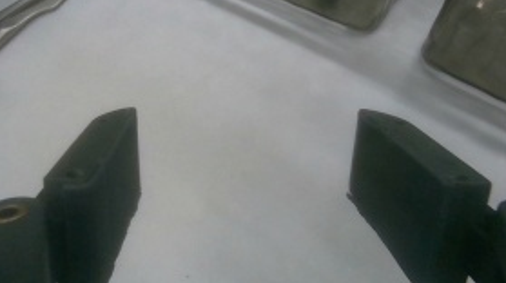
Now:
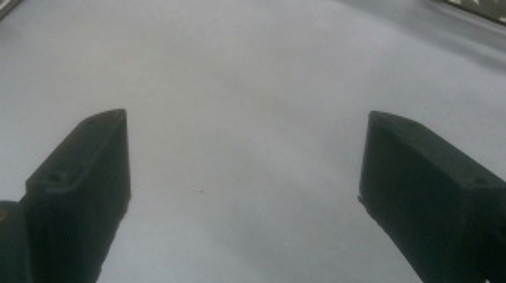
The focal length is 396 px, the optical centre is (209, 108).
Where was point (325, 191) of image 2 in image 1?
[316, 282]
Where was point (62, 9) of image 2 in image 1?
[48, 56]
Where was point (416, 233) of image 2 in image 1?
on the gripper
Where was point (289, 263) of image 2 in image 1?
out of view
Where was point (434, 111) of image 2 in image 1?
hidden
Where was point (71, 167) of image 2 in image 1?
on the gripper
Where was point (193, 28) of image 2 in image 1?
[183, 85]
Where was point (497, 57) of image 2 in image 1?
[497, 135]
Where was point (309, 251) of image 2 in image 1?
out of view
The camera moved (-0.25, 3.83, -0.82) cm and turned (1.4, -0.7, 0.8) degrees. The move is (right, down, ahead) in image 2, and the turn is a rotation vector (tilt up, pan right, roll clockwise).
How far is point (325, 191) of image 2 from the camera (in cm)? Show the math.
Match in image 1: (316, 282)
Lens distortion: small
Without the rotation = (316, 282) rotated by (-1.4, 0.7, -0.8) degrees = (325, 293)
Parallax in y = 293 - 191 = 102 px
Pixels from centre = 293 - 108 = 185 px
Depth = (focal length × move down - pixels from centre × move ahead) / parallax = (396 × 3.83 - 185 × (-0.82)) / 102 = (1516.68 - (-151.7)) / 102 = 1668.38 / 102 = 16.4 cm
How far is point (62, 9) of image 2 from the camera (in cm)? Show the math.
Match in image 1: (48, 56)
Lens distortion: small
Without the rotation = (48, 56) rotated by (-1.4, 0.7, -0.8) degrees = (53, 68)
Parallax in y = 68 - 9 = 59 px
Pixels from centre = 68 - 108 = -40 px
Depth = (focal length × move down - pixels from centre × move ahead) / parallax = (396 × 3.83 - (-40) × (-0.82)) / 59 = (1516.68 - 32.8) / 59 = 1483.88 / 59 = 25.2 cm
